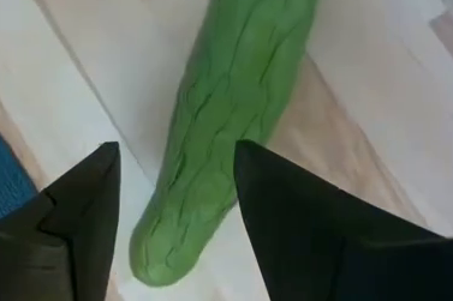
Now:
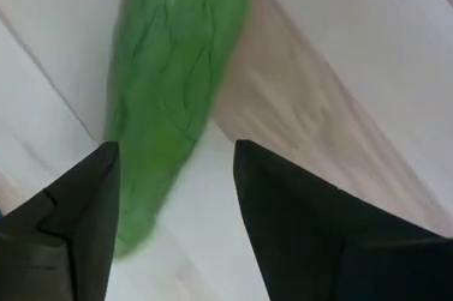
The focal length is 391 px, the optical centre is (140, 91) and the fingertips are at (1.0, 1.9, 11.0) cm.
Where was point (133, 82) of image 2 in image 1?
[193, 136]
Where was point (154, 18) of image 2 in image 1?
[218, 85]
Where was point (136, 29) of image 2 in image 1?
[200, 93]
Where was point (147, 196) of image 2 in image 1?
[195, 235]
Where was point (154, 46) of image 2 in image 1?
[215, 107]
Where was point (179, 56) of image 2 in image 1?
[236, 119]
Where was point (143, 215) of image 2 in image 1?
[190, 253]
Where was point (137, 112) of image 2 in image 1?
[193, 160]
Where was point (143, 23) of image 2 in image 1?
[208, 88]
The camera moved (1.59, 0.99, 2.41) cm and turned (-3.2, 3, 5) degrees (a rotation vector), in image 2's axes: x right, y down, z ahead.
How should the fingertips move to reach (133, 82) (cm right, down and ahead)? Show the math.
In image 1: (193, 136)
Lens distortion: small
With the camera's turn undone = (193, 136) rotated by (3.2, -3, -5) degrees = (175, 110)
Disparity in x = 175 − 133 = 42 px
Pixels from centre = 175 − 140 = 35 px
Depth = (focal length × move right − pixels from centre × move ahead) ÷ disparity = (391 × 1.59 − 35 × 2.41) ÷ 42 = (621.69 − 84.35) ÷ 42 = 537.34 ÷ 42 = 12.8 cm
Right of the camera = (x − centre x) × depth ÷ focal length = (133 − 140) × 12.8 ÷ 391 = -0.2 cm
Down from the camera = (y − centre y) × depth ÷ focal length = (82 − 91) × 12.8 ÷ 391 = -0.3 cm
Offset = (right, down, depth) − fingertips = (-0.2, -0.3, 12.8) − (1.0, 1.9, 11.0) = (-1.2, -2.2, 1.8) cm
Would closing now pinch that exact spot? no
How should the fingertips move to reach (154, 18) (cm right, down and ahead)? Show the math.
In image 1: (218, 85)
Lens distortion: small
With the camera's turn undone = (218, 85) rotated by (3.2, -3, -5) degrees = (195, 57)
Disparity in x = 195 − 154 = 41 px
Pixels from centre = 195 − 140 = 55 px
Depth = (focal length × move right − pixels from centre × move ahead) ÷ disparity = (391 × 1.59 − 55 × 2.41) ÷ 41 = (621.69 − 132.55) ÷ 41 = 489.14 ÷ 41 = 11.9 cm
Right of the camera = (x − centre x) × depth ÷ focal length = (154 − 140) × 11.9 ÷ 391 = 0.4 cm
Down from the camera = (y − centre y) × depth ÷ focal length = (18 − 91) × 11.9 ÷ 391 = -2.2 cm
Offset = (right, down, depth) − fingertips = (0.4, -2.2, 11.9) − (1.0, 1.9, 11.0) = (-0.6, -4.1, 0.9) cm
Would closing now pinch that exact spot? no
